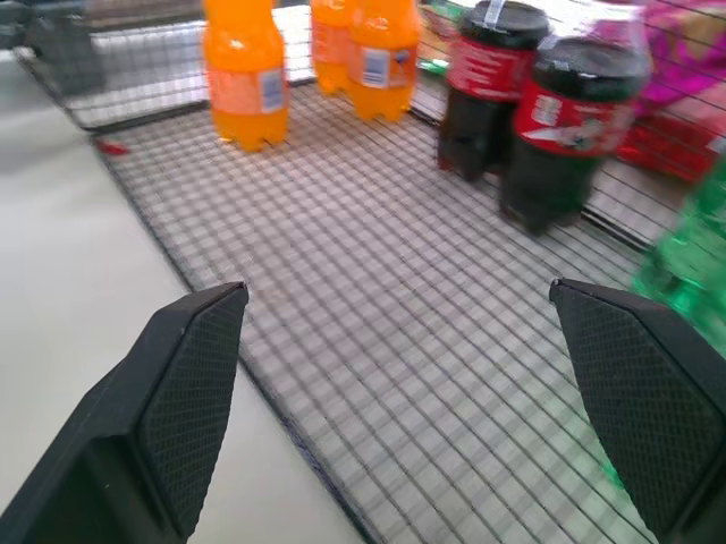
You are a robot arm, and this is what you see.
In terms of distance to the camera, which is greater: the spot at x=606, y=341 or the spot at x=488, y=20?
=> The spot at x=488, y=20
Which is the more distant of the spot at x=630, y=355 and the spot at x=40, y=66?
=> The spot at x=40, y=66
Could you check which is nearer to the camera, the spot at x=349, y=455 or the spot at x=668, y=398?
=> The spot at x=668, y=398
